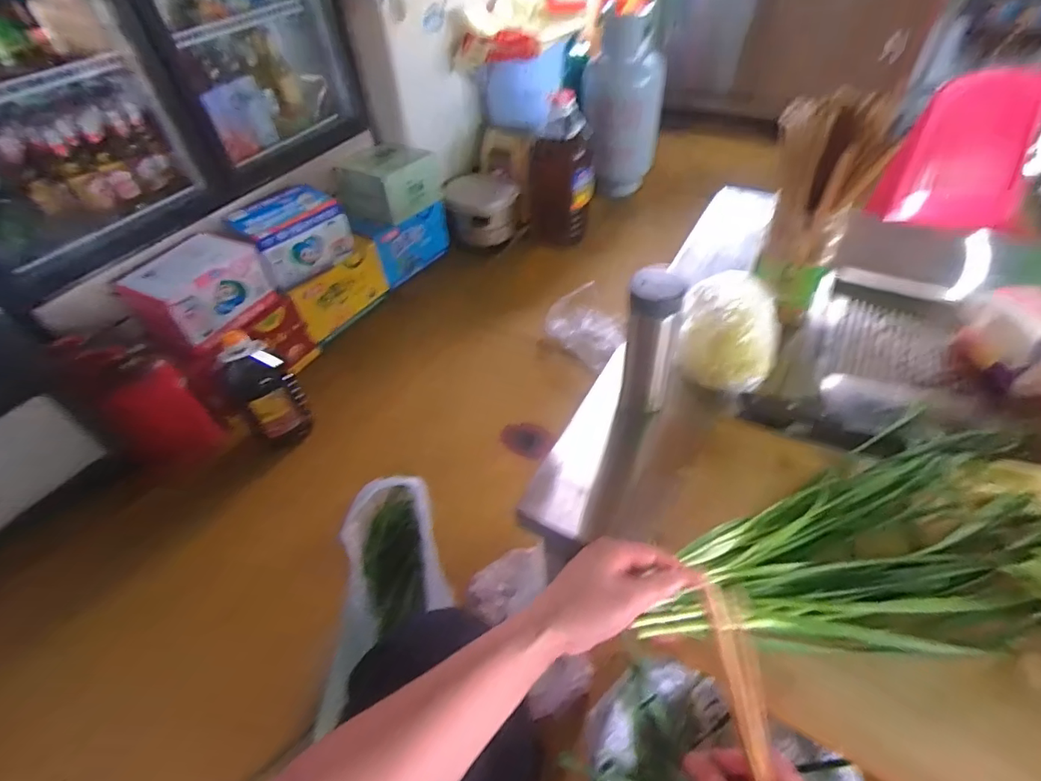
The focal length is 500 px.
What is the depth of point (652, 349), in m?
0.59
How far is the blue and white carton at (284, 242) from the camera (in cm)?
150.3
